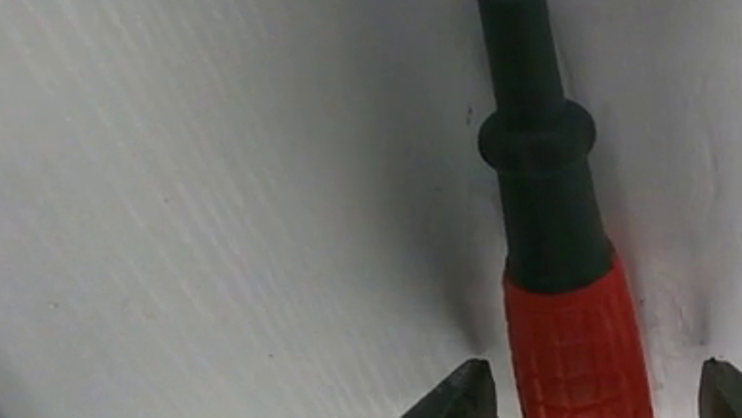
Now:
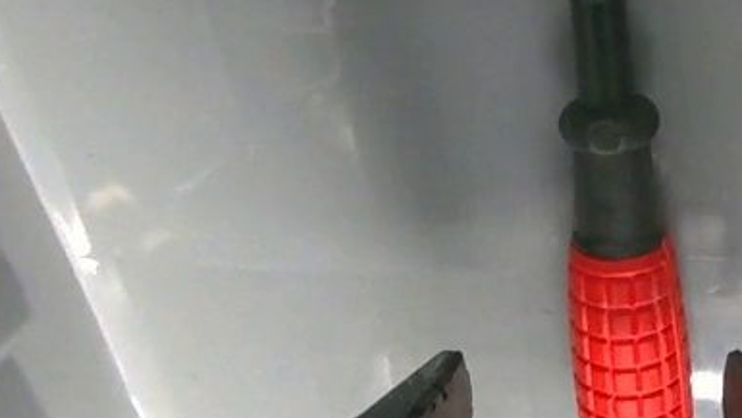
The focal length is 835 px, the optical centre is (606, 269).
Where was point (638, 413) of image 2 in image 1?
moved
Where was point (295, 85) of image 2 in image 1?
out of view
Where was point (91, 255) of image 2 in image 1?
out of view
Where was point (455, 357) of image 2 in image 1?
on the gripper
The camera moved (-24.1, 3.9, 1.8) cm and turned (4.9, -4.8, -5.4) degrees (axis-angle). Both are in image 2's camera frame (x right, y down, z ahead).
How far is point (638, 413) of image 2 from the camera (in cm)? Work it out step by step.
In image 1: it moved, so can't triangulate
Estimated depth ≈ 15.9 cm
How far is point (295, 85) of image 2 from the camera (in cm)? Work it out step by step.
In image 1: out of view, so can't triangulate
Estimated depth ≈ 15.1 cm
